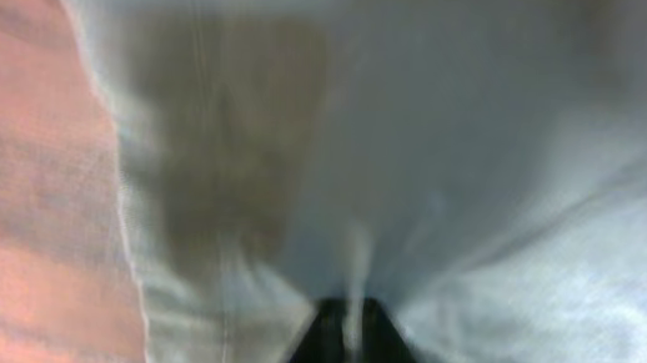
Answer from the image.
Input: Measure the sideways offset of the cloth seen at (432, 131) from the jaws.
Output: Right 0.6in
